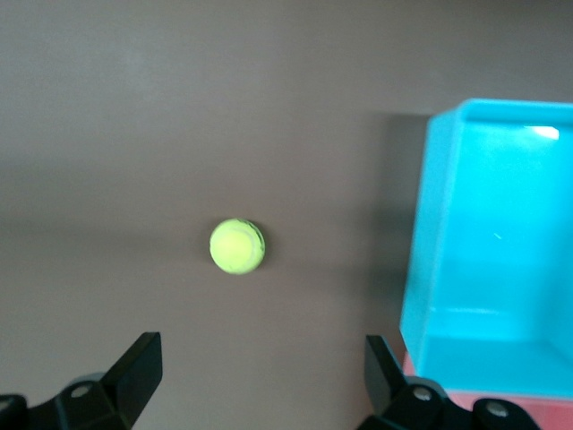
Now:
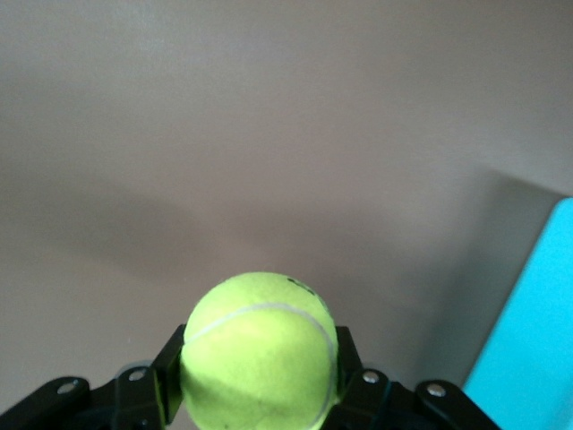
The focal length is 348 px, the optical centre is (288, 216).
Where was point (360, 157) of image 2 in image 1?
[282, 128]
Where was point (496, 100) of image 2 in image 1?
[353, 70]
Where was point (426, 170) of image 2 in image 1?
[325, 124]
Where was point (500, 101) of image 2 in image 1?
[356, 70]
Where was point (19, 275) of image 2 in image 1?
[114, 249]
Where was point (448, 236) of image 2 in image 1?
[352, 160]
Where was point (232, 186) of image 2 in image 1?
[214, 166]
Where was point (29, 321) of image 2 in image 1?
[125, 275]
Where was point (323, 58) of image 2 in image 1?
[243, 78]
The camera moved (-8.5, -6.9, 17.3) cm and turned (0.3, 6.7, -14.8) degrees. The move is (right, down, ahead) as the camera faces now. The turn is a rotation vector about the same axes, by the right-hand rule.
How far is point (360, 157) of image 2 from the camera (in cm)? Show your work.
In image 1: (282, 128)
Lens distortion: small
Corrected for the turn = (282, 128) rotated by (-0.3, -6.7, 14.8) degrees = (264, 126)
Parallax in x = 264 - 360 = -96 px
Pixels from centre = 264 - 288 = -24 px
Depth = (focal length * move right - pixels from centre * move ahead) / parallax = (348 * (-8.5) - (-24) * 17.3) / (-96) = (-2958 - (-415.2)) / (-96) = -2542.8 / (-96) = 26.5 cm
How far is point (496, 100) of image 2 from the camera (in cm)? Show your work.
In image 1: (353, 70)
Lens distortion: small
Corrected for the turn = (353, 70) rotated by (-0.3, -6.7, 14.8) degrees = (346, 91)
Parallax in x = 346 - 496 = -150 px
Pixels from centre = 346 - 288 = 58 px
Depth = (focal length * move right - pixels from centre * move ahead) / parallax = (348 * (-8.5) - 58 * 17.3) / (-150) = (-2958 - 1003.4) / (-150) = -3961.4 / (-150) = 26.4 cm
